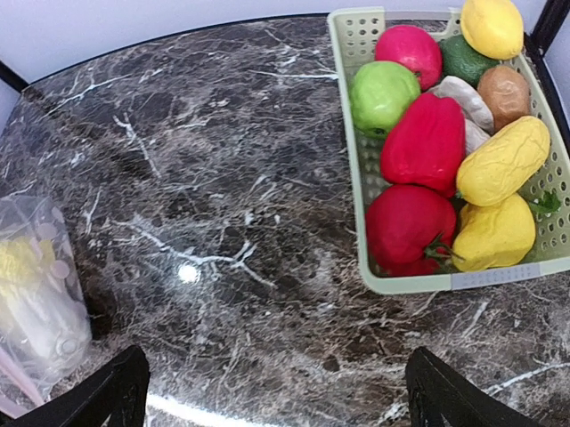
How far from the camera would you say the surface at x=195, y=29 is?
It's roughly 457 millimeters from the lens.

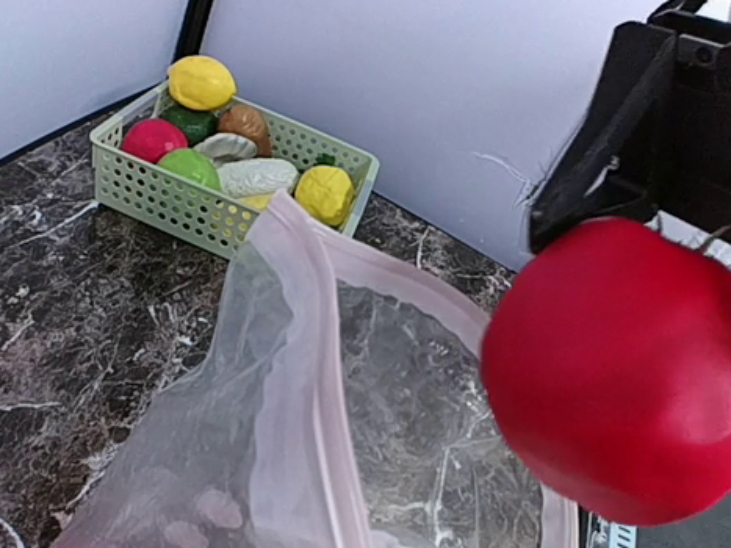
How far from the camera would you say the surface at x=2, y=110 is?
It's roughly 520 millimeters from the lens.

